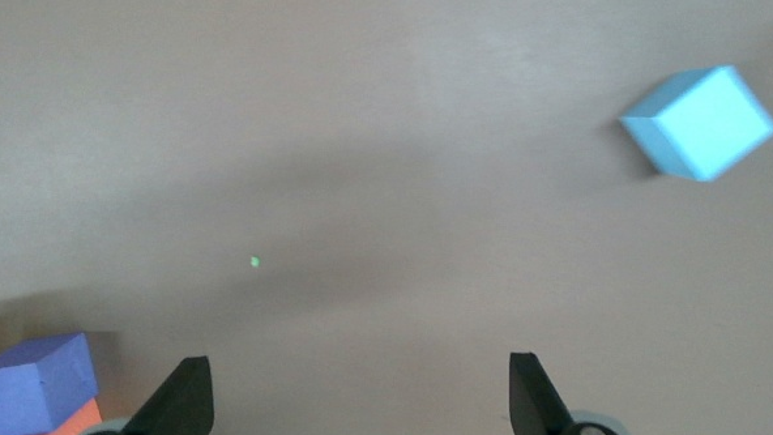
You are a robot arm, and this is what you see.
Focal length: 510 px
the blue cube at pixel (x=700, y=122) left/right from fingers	9 inches right.
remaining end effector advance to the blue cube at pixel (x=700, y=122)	8 inches.
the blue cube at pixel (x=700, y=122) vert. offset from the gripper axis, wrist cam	3 inches up.
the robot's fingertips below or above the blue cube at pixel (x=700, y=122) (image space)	Below.
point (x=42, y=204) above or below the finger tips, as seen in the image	Above.
